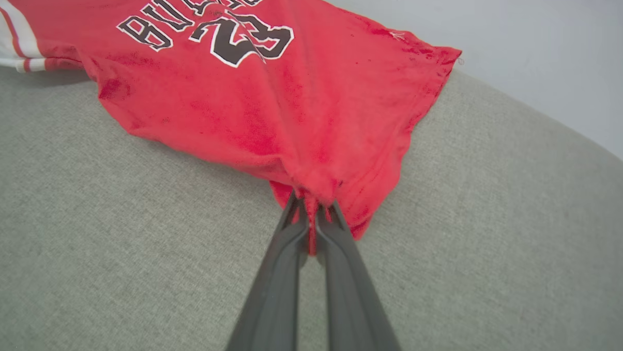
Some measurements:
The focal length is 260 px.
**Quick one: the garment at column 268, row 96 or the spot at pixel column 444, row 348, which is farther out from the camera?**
The garment at column 268, row 96

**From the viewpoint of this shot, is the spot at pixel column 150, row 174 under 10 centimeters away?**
Nope

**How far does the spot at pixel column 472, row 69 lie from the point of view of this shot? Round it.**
44 centimeters

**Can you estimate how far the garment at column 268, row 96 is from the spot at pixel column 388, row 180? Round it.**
11 centimeters

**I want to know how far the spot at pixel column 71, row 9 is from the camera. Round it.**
23 centimeters

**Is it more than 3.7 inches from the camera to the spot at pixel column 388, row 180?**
Yep

